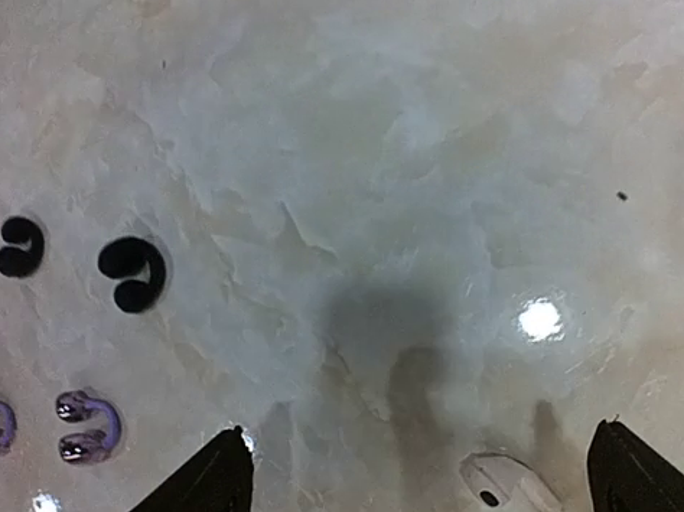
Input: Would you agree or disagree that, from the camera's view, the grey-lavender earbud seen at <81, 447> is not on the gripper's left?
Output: disagree
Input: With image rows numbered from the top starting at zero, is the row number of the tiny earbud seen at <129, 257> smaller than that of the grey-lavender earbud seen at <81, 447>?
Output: yes
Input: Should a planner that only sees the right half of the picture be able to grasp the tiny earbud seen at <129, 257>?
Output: no
